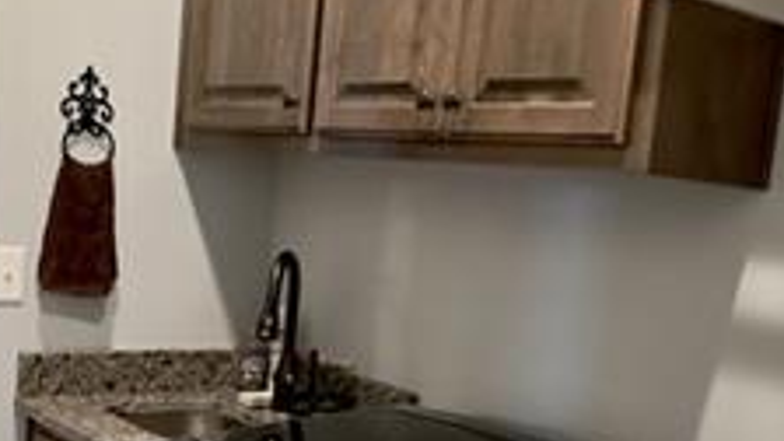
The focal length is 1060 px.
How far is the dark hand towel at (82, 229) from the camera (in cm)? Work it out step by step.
Edge pixels: (78, 160), (77, 300)
Physical size: about 30.9 cm
Apparent size = sqrt((78 - 77)^2 + (300 - 160)^2) = 140 px
Distance from the camera = focal length * physical size / apparent size = 1060 * 30.9 / 140 = 234.0 cm
